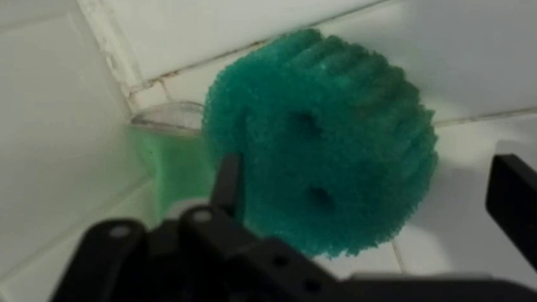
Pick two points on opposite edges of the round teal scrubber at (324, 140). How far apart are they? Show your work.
Real size: about 8.9 cm
Opposite edges: (269, 43), (381, 242)
Size in pixels = sqrt((381 - 269)^2 + (242 - 43)^2) = 228 px
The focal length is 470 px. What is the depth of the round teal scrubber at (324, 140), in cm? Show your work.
Depth = focal length * real size / size in pixels = 470 * 8.9 / 228 = 18.3 cm
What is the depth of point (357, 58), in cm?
18.6
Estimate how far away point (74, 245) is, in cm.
24.1
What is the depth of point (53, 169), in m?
0.241
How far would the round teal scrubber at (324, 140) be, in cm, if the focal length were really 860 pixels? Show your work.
Depth = focal length * real size / size in pixels = 860 * 8.9 / 228 = 33.6 cm
